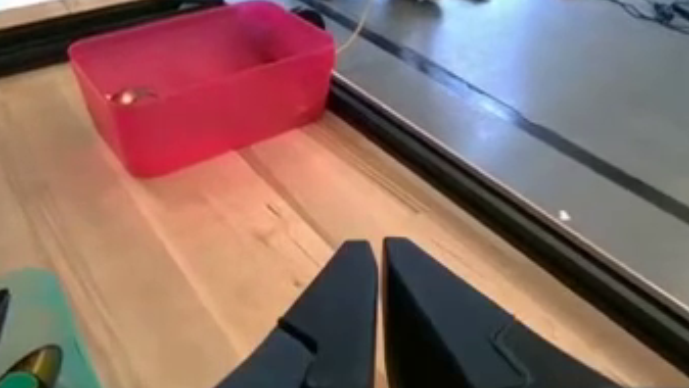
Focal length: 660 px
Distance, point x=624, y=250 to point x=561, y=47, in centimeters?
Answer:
About 123.1 centimeters.
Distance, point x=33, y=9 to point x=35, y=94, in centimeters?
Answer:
About 19.2 centimeters.
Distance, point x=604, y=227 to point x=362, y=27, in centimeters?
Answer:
About 146.5 centimeters.
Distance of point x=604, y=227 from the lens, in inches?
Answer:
About 70.5 inches.
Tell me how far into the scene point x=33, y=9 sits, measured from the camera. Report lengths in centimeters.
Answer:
About 70.7 centimeters.
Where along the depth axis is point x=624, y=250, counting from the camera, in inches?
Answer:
About 67.6 inches.
